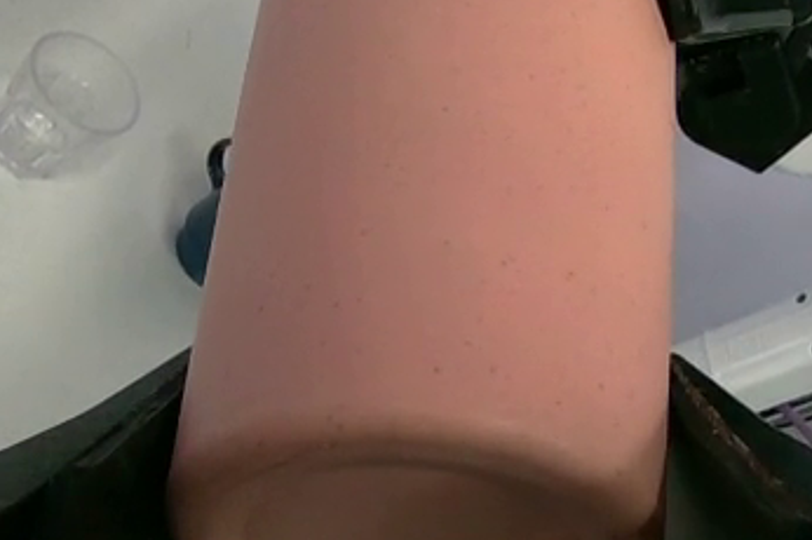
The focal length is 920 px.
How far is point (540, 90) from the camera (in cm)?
12.0
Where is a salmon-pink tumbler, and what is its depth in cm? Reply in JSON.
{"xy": [423, 440], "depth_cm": 9.5}
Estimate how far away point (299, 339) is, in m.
0.101
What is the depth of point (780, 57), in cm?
32.8
